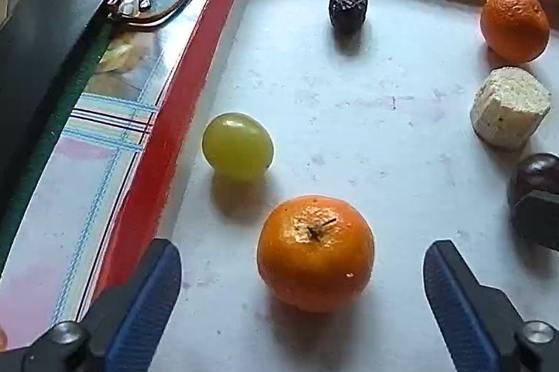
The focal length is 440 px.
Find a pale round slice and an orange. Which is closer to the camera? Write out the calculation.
Pale round slice: at (512, 103), depth ~ 16.0 cm
Orange: at (316, 242), depth ~ 11.7 cm
Depths: 11.7 < 16.0
Answer: orange
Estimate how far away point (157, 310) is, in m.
0.09
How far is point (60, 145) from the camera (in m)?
0.17
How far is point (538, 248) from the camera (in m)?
0.15
